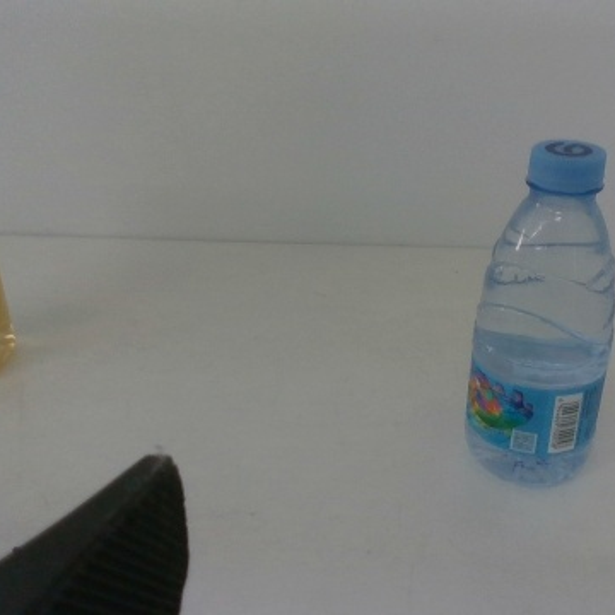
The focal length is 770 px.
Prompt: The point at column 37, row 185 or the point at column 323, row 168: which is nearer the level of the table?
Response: the point at column 37, row 185

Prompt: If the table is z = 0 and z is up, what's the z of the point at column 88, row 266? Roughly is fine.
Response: 0 cm

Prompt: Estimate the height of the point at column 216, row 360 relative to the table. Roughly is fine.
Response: 0 cm

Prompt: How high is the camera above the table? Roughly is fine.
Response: 25 cm

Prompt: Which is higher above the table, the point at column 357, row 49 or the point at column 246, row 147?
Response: the point at column 357, row 49

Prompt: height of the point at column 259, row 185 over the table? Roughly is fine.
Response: 5 cm

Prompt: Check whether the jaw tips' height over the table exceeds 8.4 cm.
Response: yes

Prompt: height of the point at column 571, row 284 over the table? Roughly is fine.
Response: 11 cm

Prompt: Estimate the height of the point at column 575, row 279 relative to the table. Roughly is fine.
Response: 11 cm

